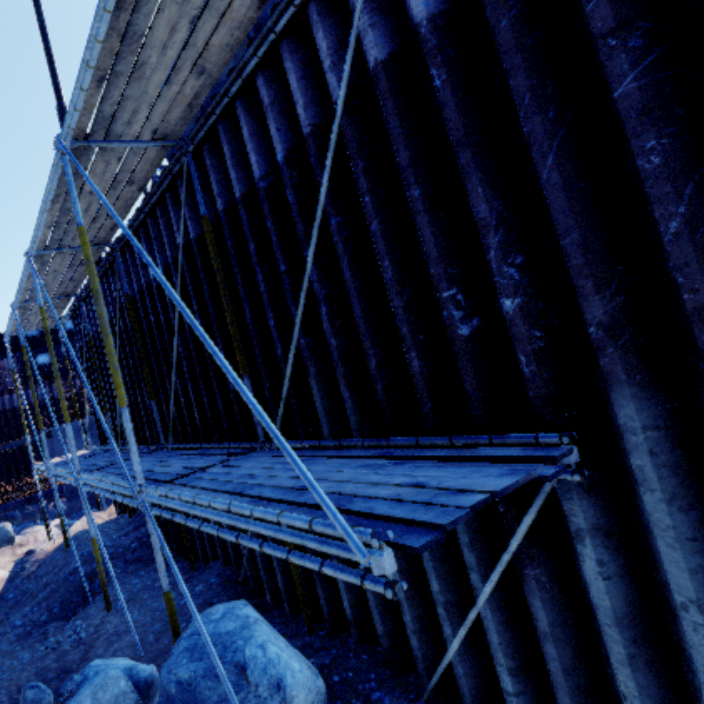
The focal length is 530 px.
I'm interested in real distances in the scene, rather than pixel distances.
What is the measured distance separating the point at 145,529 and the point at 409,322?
9.83 metres

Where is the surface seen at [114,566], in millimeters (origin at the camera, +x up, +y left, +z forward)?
(-4294, 4825, 10576)

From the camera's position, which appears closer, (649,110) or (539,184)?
(649,110)

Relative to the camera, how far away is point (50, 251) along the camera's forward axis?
8.84 m

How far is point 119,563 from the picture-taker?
421 inches

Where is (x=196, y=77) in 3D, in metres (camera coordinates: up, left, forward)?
(2.81, 1.60, 5.12)

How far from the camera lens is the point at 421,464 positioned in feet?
12.7

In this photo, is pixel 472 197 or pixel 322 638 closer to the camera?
pixel 472 197

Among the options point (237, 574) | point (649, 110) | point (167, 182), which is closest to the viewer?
point (649, 110)

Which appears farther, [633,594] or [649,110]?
[633,594]

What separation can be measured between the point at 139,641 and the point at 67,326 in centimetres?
3919

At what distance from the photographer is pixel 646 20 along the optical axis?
2721 millimetres

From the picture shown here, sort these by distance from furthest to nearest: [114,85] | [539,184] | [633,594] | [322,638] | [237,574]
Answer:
1. [237,574]
2. [322,638]
3. [114,85]
4. [633,594]
5. [539,184]

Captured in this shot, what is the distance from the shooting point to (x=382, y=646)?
5.59 meters

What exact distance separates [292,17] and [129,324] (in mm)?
7250

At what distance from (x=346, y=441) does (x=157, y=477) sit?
246 cm

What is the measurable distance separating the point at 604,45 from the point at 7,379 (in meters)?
39.5

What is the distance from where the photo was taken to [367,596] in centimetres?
561

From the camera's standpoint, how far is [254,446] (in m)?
6.62

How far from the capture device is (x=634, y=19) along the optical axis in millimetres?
2728

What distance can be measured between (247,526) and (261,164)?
3711 mm

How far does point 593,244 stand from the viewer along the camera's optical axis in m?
3.14

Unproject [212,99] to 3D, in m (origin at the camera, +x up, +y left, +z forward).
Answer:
(2.96, 1.64, 5.89)
